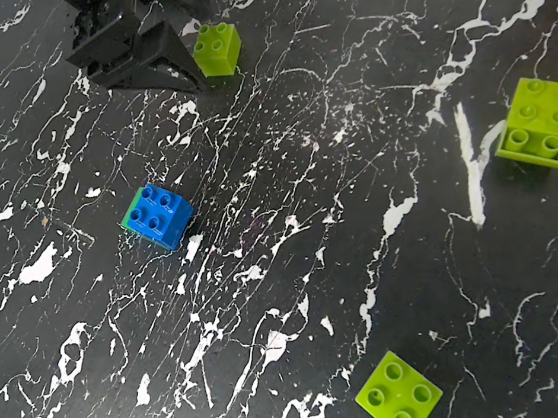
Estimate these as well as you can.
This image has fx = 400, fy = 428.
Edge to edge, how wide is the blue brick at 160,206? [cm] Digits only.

4

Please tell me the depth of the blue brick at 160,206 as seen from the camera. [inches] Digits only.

11

